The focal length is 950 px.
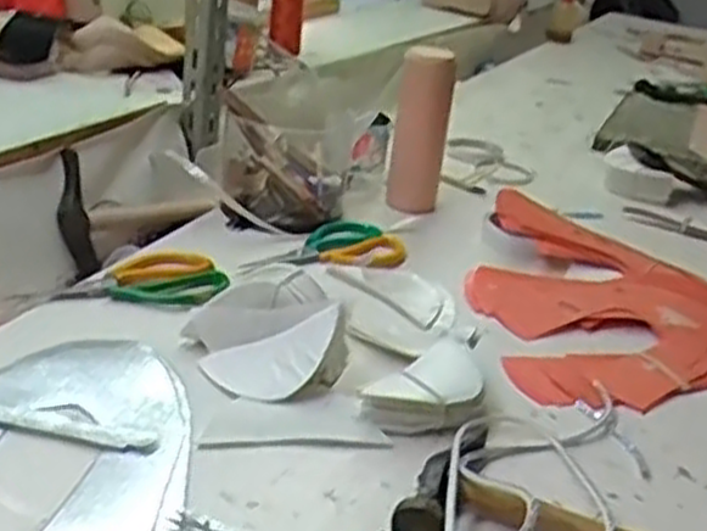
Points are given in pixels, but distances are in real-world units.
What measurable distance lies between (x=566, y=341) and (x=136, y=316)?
16.11 inches

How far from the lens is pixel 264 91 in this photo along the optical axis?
128.2cm

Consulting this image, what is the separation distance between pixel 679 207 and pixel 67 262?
81.8cm

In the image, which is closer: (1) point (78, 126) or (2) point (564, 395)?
(2) point (564, 395)

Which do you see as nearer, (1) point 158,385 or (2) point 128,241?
(1) point 158,385

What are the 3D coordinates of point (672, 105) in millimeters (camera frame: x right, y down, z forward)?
(579, -291, 1704)

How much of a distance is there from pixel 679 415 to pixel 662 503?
5.35 inches

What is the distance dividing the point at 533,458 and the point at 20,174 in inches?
22.03

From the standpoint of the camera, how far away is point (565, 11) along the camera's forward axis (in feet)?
7.611

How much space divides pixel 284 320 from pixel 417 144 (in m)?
0.417

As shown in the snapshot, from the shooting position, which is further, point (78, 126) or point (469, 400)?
point (78, 126)

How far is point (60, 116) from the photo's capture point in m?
1.009

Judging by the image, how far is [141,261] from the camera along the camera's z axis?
93.4 cm

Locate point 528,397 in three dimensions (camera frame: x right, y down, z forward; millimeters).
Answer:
(151, 114, 810)

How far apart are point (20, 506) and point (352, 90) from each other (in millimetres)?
1122

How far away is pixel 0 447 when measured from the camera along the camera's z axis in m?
0.655

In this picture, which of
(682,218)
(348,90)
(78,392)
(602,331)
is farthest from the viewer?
(348,90)

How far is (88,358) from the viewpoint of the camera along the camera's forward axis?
77.1cm

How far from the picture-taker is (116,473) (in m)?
0.644

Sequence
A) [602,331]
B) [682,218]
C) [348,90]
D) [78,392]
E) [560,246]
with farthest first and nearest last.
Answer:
[348,90] > [682,218] > [560,246] > [602,331] > [78,392]

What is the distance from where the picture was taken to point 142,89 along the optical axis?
1156mm

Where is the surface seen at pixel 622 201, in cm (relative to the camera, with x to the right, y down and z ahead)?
(37.1, -8.8, 129.7)

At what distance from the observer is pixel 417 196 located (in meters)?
1.157
